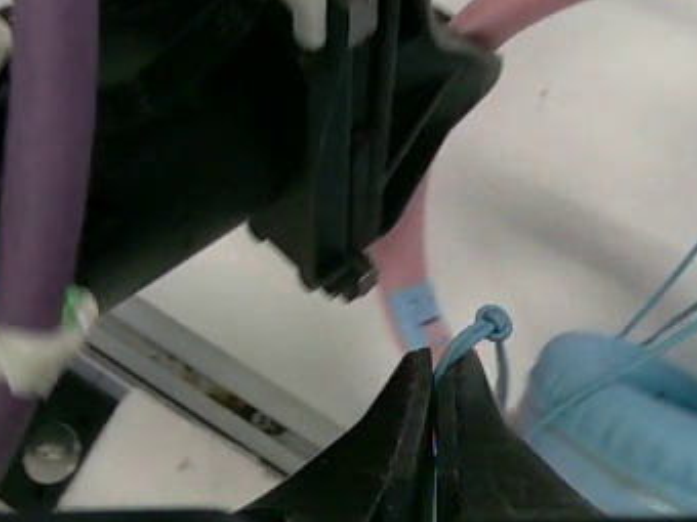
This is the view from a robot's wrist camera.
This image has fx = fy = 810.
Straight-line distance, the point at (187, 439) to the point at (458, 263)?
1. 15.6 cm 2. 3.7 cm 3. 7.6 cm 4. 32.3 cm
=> 1
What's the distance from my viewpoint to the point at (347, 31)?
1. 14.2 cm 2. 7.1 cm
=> 1
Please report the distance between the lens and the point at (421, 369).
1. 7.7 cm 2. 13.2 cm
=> 2
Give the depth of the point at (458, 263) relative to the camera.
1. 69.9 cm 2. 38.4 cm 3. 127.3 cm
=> 2
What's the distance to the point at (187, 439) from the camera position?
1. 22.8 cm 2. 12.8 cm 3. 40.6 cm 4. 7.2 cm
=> 3
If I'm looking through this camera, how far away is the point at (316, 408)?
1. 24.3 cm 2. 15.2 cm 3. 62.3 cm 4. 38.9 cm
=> 4
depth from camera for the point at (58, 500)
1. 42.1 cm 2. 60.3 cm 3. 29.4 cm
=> 1
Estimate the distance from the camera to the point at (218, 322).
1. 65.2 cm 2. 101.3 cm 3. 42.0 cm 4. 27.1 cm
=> 3
